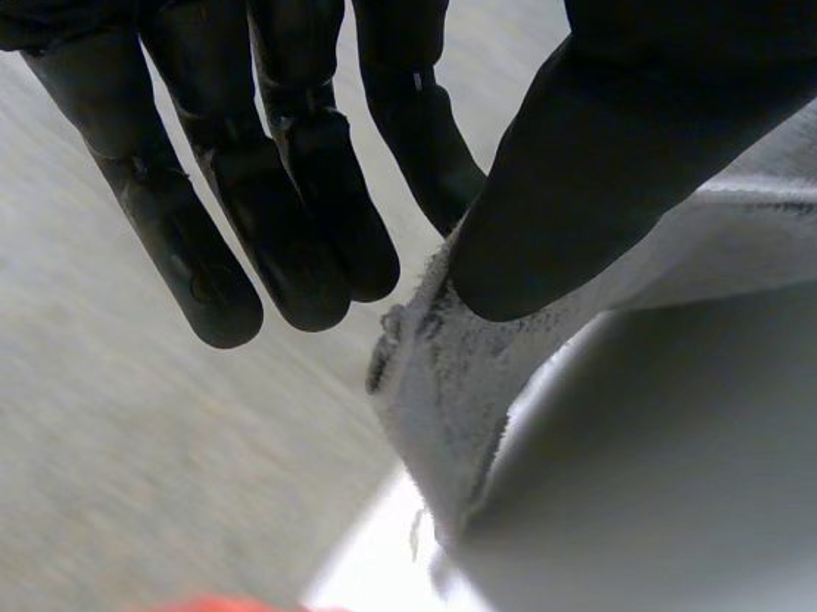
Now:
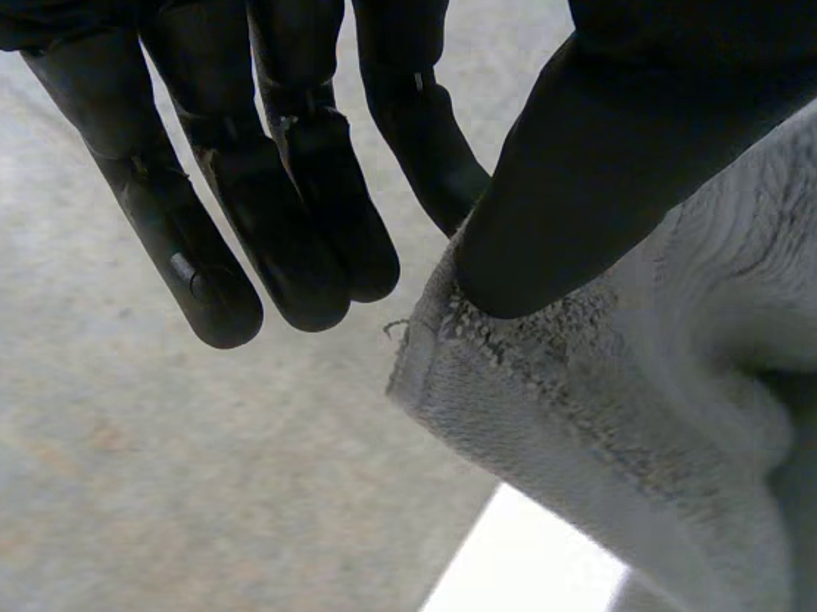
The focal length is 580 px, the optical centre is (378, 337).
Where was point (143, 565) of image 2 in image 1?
[1, 540]
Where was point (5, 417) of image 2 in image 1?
out of view
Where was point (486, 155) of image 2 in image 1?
hidden
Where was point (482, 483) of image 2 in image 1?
[383, 461]
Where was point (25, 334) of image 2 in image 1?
out of view
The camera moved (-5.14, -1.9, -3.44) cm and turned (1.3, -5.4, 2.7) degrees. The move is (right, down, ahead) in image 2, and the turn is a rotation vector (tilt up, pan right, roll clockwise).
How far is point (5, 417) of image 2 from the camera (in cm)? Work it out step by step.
In image 1: out of view, so can't triangulate
Depth: about 62.5 cm
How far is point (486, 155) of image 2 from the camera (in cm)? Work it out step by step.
In image 1: hidden, so can't triangulate
Depth: about 82.0 cm
